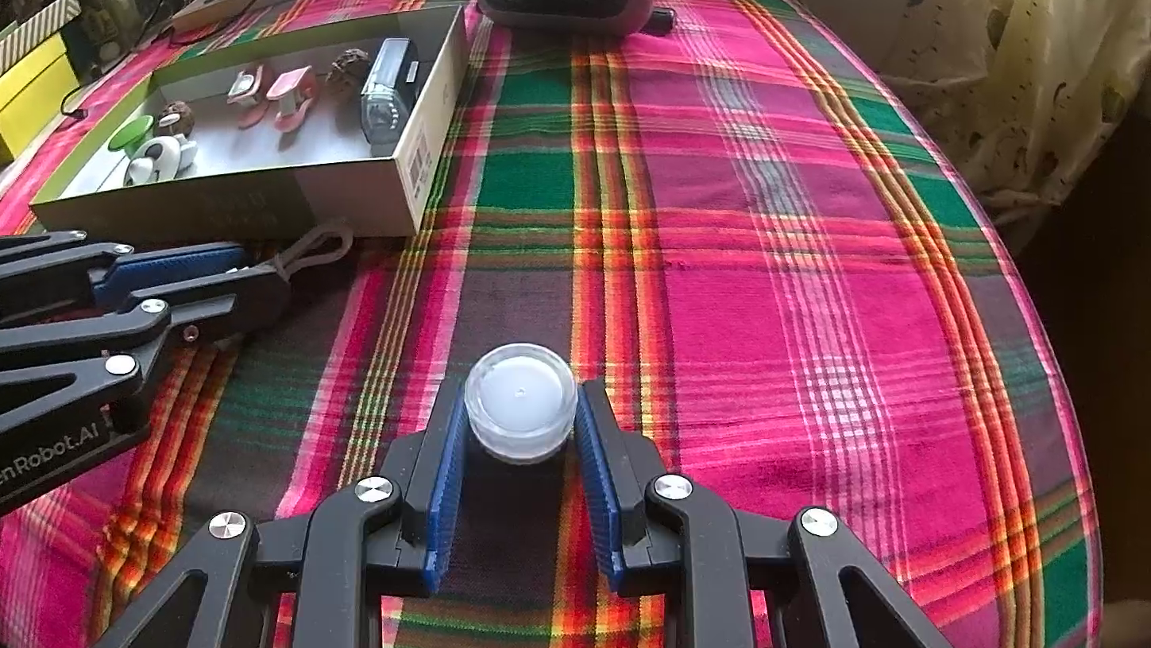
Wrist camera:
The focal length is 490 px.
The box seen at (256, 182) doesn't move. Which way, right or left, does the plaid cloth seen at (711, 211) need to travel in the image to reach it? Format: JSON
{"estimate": "left"}
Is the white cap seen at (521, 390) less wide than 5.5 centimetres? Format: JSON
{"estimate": true}
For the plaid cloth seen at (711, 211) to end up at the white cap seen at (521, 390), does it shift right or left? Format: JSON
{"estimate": "left"}
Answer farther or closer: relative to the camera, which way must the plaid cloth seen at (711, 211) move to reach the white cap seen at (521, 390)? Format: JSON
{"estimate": "closer"}
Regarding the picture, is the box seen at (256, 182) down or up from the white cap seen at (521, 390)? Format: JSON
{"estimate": "up"}
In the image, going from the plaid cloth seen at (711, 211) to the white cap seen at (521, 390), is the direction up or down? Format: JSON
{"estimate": "down"}
